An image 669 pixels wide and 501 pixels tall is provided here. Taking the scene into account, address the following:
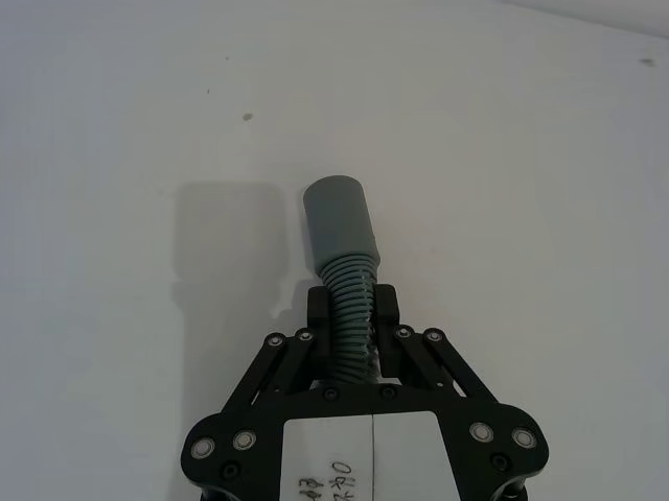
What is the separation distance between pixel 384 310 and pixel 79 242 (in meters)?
0.125

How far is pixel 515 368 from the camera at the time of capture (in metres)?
0.153

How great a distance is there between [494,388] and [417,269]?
5.3 centimetres

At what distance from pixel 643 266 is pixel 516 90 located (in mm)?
105

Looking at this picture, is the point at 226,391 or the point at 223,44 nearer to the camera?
the point at 226,391

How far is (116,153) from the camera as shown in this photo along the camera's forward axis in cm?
18.5

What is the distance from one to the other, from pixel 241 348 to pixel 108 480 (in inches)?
2.29

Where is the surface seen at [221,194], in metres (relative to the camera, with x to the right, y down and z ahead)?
(-0.050, -0.024, 0.179)

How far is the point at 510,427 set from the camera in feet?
0.352

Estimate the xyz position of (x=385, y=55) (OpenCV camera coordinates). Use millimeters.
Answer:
(26, -105, 221)

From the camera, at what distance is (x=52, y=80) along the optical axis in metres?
0.199

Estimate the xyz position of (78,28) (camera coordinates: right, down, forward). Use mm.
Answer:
(-135, -117, 213)

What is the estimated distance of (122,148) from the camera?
0.611 feet

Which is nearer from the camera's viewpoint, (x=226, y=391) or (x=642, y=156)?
(x=226, y=391)

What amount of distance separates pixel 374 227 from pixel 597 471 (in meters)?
0.119

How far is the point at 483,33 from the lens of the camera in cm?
23.2

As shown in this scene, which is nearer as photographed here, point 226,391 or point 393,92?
point 226,391

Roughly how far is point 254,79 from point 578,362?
0.638 feet

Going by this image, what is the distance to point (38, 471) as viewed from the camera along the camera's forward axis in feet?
0.428

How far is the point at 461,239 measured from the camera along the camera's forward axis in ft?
0.571

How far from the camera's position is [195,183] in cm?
18.0
